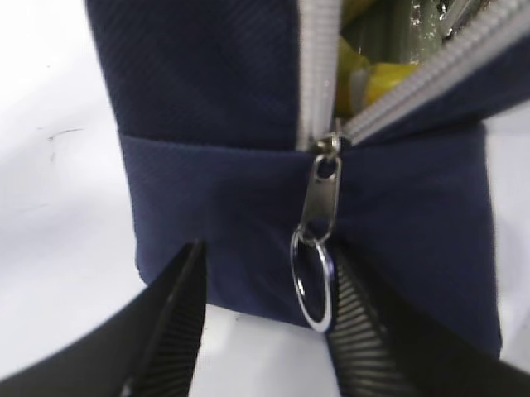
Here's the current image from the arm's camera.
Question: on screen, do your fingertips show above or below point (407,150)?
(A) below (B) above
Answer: A

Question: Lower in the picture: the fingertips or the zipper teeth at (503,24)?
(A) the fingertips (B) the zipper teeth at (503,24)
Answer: A

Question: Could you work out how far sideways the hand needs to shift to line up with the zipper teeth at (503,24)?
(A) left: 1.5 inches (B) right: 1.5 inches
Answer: B

